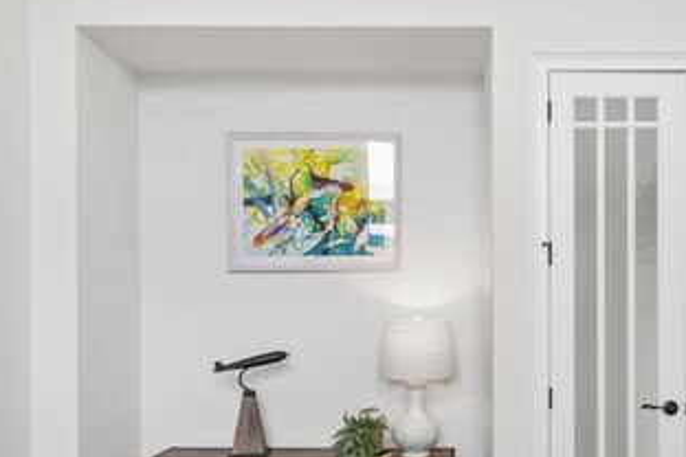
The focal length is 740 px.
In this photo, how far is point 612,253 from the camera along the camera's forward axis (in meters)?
2.95

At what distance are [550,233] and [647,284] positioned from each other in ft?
1.49

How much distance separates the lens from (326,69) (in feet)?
12.1

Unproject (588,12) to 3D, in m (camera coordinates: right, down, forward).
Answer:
(1.01, -0.88, 3.03)

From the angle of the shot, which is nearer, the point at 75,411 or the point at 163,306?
the point at 75,411

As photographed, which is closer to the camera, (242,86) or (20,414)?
(20,414)

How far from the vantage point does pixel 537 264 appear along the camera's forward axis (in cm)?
297

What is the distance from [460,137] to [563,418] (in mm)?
1480

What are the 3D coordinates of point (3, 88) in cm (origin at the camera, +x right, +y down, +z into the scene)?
(-128, -51, 312)

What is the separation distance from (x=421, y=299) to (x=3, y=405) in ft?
5.97

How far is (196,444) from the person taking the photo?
3675mm

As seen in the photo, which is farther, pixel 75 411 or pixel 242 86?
pixel 242 86

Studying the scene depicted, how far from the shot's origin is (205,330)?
373 cm

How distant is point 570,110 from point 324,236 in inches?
52.3

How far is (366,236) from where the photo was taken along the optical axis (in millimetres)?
3661

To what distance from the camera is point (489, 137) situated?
3.18 m

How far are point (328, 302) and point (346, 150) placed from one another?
747 millimetres

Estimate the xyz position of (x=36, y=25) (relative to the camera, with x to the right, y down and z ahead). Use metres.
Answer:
(-1.22, -0.80, 3.32)

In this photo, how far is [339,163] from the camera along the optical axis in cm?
371

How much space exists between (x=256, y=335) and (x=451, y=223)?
1.11m

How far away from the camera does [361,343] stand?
3626mm
